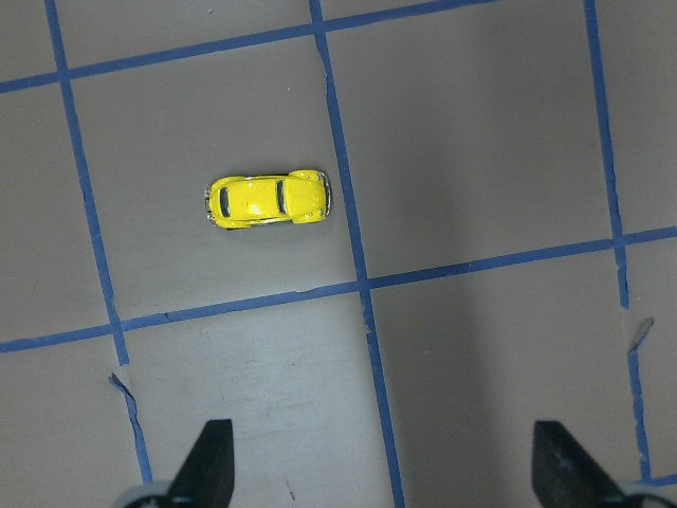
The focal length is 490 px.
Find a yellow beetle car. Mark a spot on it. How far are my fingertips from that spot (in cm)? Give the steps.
Where the fingertips would meet: pixel (379, 431), depth ≈ 16.0 cm
Yellow beetle car: pixel (238, 201), depth ≈ 42.6 cm
Forward = object depth − fingertip depth = 42.6 − 16.0 = 26.6 cm
Right of the fingertips ≈ -10.3 cm
Down from the fingertips ≈ -10.3 cm
Distance = √(forward² + right² + down²) = √(26.6² + (-10.3)² + (-10.3)²) = 30.3 cm
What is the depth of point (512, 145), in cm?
44.9
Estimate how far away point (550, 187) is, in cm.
45.2
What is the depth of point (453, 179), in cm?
45.3
